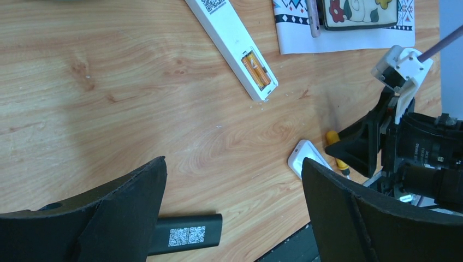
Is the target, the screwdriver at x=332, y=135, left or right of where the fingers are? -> Right
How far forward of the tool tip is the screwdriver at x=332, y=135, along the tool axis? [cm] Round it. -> 16 cm
